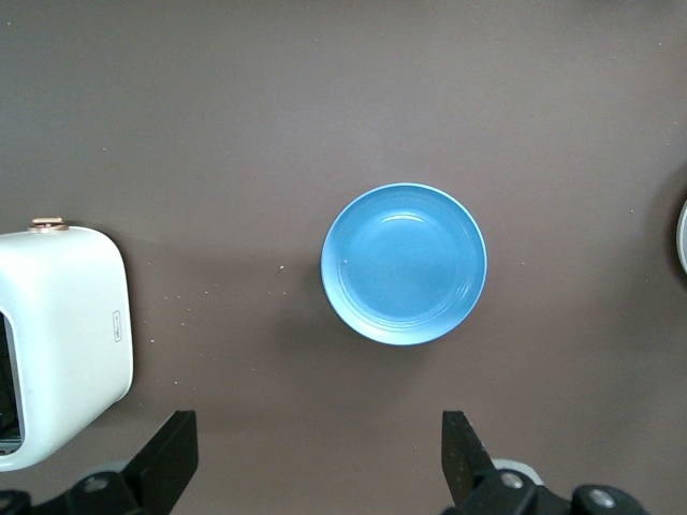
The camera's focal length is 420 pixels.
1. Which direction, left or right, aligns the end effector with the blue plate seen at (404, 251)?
right
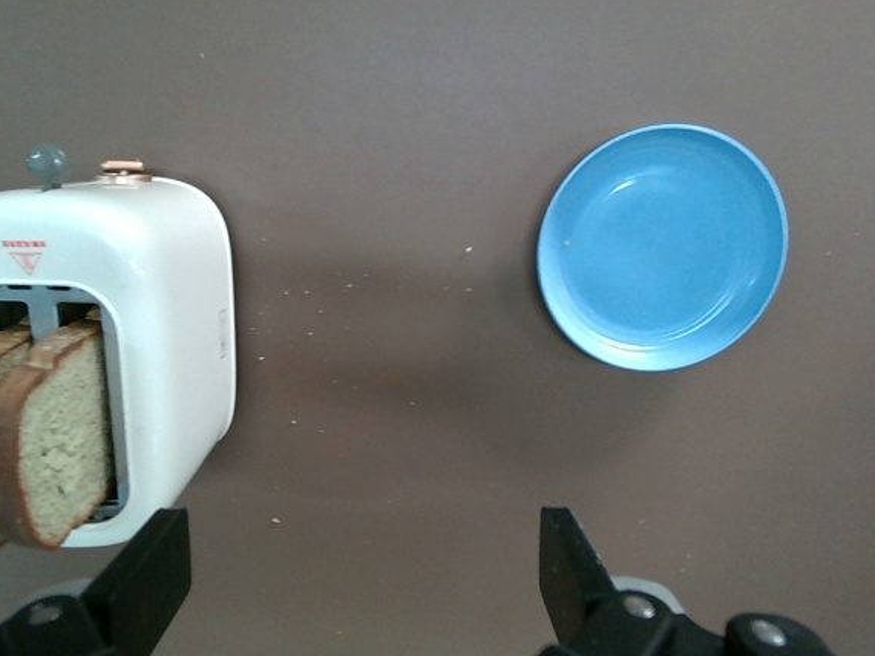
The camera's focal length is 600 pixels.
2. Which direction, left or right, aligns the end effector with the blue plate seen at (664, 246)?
right
